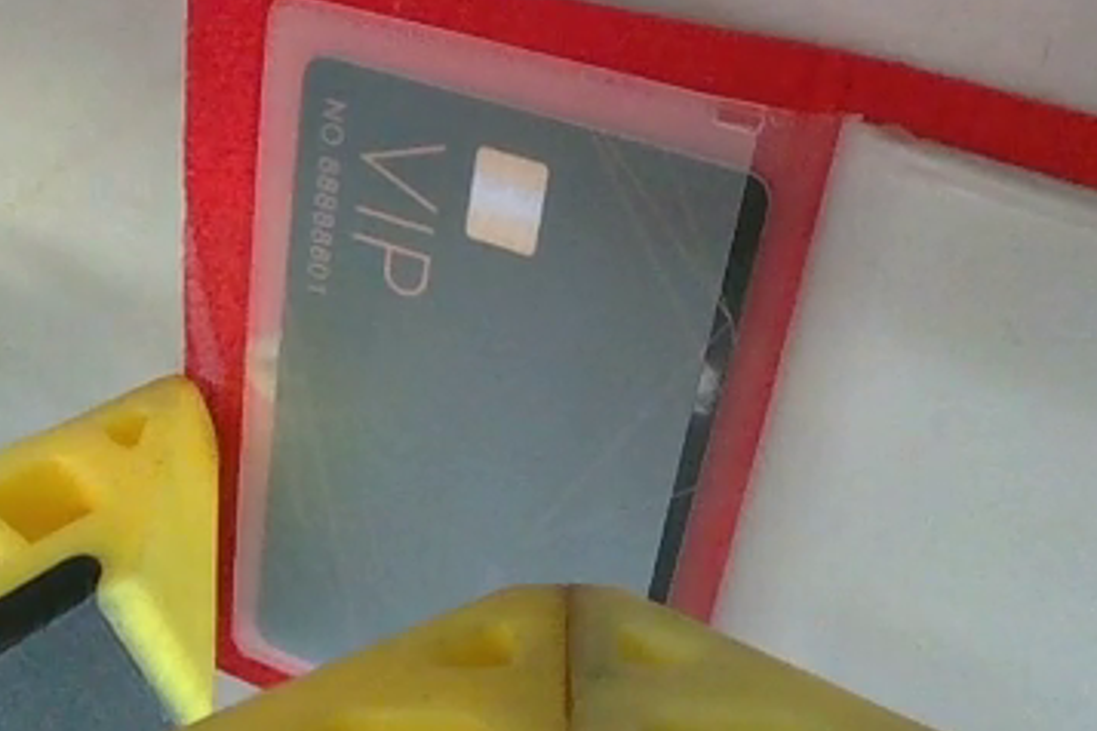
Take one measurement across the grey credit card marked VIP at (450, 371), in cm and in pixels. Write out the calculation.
Actual size ≈ 5.4 cm
Edge pixels: (277, 355), (717, 396)
Apparent size = √((717 − 277)² + (396 − 355)²) = 442 px
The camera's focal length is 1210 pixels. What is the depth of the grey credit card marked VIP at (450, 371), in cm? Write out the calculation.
Distance from the camera = focal length × actual size ÷ apparent size = 1210 × 5.4 ÷ 442 = 14.8 cm
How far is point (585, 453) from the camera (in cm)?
13.9
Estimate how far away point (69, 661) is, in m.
0.119
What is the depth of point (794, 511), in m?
0.139
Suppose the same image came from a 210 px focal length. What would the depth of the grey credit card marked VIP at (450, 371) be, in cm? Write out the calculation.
Distance from the camera = focal length × actual size ÷ apparent size = 210 × 5.4 ÷ 442 = 2.6 cm
